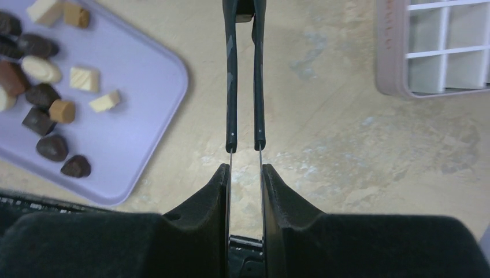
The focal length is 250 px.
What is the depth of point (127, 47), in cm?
29.0
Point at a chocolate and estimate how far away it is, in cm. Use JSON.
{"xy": [51, 147], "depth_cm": 29.4}
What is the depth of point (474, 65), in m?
0.268
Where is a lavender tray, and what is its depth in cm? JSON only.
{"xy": [116, 135], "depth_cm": 31.6}
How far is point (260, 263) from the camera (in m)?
0.375
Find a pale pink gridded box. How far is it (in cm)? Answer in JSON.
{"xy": [433, 61], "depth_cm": 26.9}
